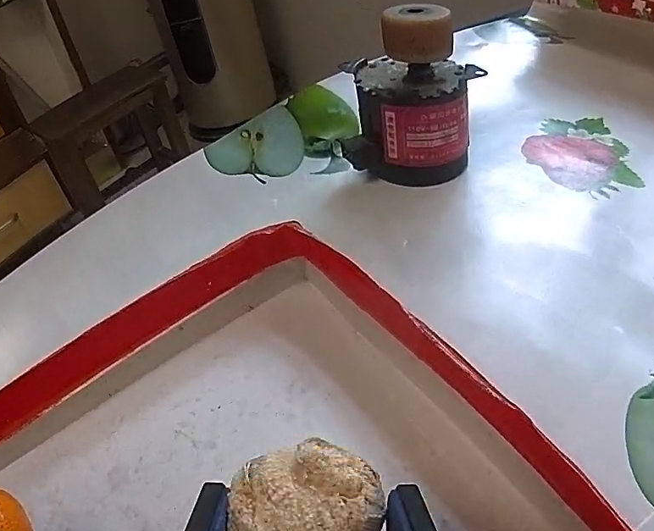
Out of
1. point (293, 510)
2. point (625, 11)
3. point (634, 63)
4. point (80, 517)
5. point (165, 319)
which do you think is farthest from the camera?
point (634, 63)

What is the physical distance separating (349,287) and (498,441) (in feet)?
0.26

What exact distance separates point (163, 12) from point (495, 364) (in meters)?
1.82

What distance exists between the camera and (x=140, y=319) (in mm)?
196

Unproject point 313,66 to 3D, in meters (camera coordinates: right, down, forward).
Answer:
(-0.045, -0.782, 1.935)

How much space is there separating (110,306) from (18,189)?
1.52 metres

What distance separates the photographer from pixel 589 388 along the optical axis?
171 millimetres

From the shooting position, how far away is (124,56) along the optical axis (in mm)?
1824

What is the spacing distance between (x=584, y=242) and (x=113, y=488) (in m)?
0.23

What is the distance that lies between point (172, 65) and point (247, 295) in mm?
1835

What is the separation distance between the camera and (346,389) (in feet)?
0.60

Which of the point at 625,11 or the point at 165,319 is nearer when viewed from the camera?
the point at 165,319

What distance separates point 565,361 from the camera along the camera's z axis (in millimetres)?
182

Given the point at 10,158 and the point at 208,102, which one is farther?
the point at 208,102

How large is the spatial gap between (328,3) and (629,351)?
1.76m

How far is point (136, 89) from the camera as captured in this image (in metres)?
1.34

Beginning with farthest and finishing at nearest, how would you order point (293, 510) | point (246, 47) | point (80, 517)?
point (246, 47) > point (80, 517) > point (293, 510)

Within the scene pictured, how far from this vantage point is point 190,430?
0.18 metres

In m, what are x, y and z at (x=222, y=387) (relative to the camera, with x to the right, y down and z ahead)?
(-0.040, 0.046, 0.193)

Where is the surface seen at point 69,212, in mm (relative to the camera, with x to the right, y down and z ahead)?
(-853, -205, 1596)

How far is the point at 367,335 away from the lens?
197 mm

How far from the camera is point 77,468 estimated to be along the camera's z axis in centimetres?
17.4

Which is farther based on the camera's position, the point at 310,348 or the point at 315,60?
the point at 315,60
